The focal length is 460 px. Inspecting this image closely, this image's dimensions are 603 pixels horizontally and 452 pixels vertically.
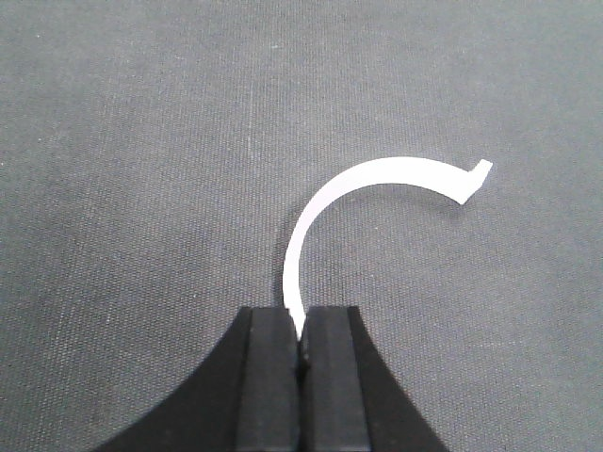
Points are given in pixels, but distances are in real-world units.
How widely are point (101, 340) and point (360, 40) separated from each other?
0.935ft

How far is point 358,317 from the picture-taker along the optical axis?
0.334ft

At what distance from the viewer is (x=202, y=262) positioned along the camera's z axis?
28.8 cm

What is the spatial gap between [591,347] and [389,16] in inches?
11.21

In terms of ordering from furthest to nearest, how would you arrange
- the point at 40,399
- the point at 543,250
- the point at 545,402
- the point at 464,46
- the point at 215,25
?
the point at 464,46 → the point at 215,25 → the point at 543,250 → the point at 545,402 → the point at 40,399

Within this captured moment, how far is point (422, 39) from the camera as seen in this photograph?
0.382m

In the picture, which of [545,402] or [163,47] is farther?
[163,47]

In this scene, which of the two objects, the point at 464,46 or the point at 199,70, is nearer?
the point at 199,70

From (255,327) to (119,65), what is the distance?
288 millimetres

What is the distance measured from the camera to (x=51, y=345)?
10.26 inches

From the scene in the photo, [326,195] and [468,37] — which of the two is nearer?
[326,195]

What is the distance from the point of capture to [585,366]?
295 mm

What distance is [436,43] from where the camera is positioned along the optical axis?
38.2 cm

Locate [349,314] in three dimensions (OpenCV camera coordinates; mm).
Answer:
(13, 24, 102)

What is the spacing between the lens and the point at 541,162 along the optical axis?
13.84 inches

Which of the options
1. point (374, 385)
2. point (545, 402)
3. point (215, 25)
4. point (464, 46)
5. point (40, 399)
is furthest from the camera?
point (464, 46)

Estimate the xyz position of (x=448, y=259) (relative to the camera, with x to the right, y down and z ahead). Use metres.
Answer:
(0.105, 0.036, 0.310)

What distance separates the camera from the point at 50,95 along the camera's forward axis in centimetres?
31.6

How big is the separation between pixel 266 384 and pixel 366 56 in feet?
1.075

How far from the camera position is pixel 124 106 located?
0.320 meters

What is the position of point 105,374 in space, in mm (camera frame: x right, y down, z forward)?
(-102, 93, 259)

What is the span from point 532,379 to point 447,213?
0.377ft

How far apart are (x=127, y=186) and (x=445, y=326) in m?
0.219
